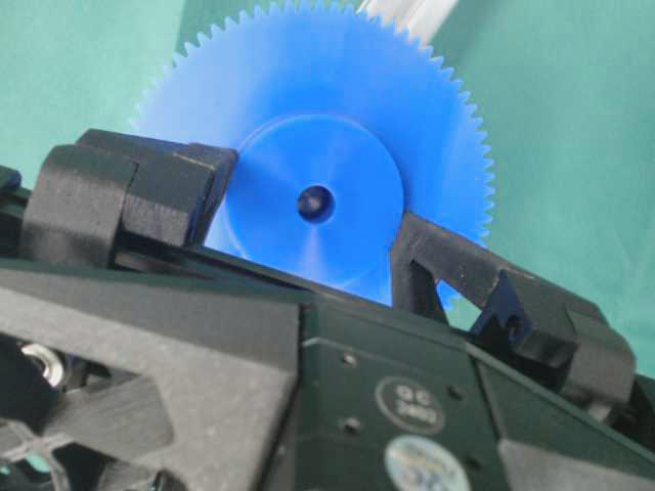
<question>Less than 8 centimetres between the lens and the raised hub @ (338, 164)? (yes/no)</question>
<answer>No</answer>
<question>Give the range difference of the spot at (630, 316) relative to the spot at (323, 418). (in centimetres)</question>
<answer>22.9 centimetres</answer>
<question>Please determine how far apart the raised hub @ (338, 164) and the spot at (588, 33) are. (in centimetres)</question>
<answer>17.1 centimetres</answer>
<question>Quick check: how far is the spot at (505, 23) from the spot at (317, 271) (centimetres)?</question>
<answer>16.2 centimetres</answer>
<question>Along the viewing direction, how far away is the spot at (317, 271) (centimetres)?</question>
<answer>17.9 centimetres</answer>
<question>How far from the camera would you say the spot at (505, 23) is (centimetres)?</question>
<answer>27.8 centimetres</answer>
